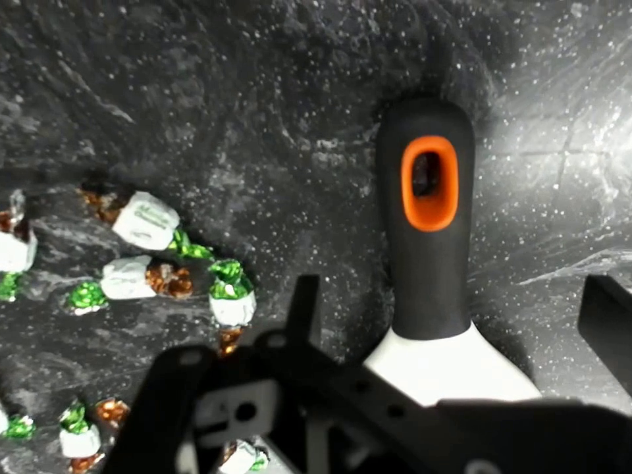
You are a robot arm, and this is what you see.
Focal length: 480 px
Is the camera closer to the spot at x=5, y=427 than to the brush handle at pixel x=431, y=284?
No.
